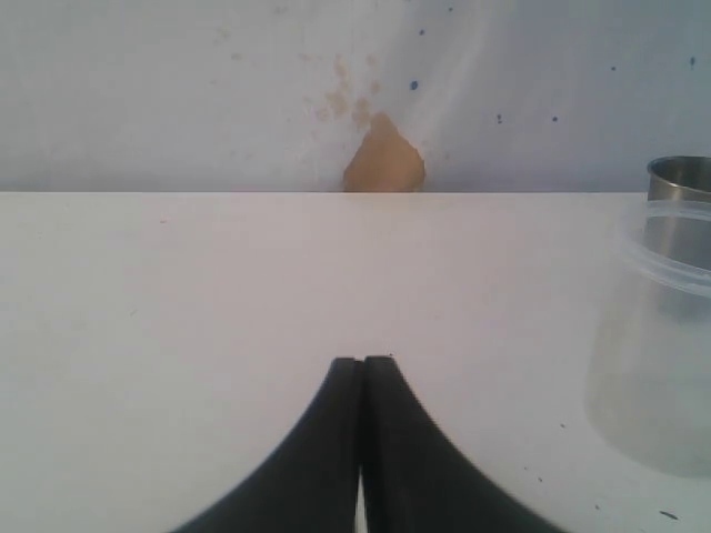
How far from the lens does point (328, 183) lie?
76.7 centimetres

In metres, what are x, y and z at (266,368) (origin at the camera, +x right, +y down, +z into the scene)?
(-0.067, 0.096, 0.418)

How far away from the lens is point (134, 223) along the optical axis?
0.66 metres

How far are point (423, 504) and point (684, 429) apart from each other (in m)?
0.35

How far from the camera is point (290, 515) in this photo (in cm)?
6.2

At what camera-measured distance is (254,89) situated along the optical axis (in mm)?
709

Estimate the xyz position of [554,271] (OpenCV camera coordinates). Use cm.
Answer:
(20.1, 2.9, 54.9)

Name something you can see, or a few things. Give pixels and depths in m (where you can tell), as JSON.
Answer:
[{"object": "steel tumbler", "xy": [680, 179]}, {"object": "faint unmarked translucent cup", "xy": [656, 345], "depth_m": 0.311}]

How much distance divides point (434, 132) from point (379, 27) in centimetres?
15.2

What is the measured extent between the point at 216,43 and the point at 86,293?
348 mm

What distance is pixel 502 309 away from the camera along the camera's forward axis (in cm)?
48.7

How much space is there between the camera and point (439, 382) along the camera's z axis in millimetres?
401

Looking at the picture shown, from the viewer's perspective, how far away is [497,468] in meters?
0.33

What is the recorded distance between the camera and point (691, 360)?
0.30 metres

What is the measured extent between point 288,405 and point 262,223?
1.039ft

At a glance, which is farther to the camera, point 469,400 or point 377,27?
point 377,27

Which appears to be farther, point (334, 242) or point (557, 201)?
point (557, 201)

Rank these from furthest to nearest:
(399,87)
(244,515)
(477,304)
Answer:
(399,87), (477,304), (244,515)
